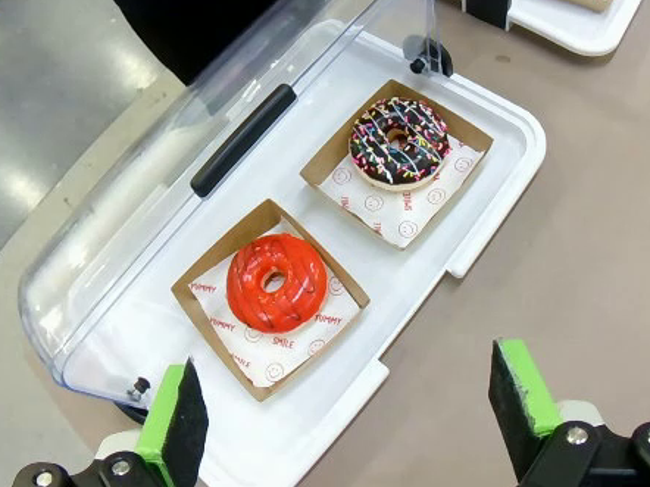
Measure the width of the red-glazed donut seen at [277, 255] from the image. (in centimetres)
9.0 cm or so.

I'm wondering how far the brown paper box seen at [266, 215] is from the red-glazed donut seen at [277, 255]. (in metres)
~0.050 m

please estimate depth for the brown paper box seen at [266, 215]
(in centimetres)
50.1 cm or so.

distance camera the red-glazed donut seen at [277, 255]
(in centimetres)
Estimated at 46.6 cm.

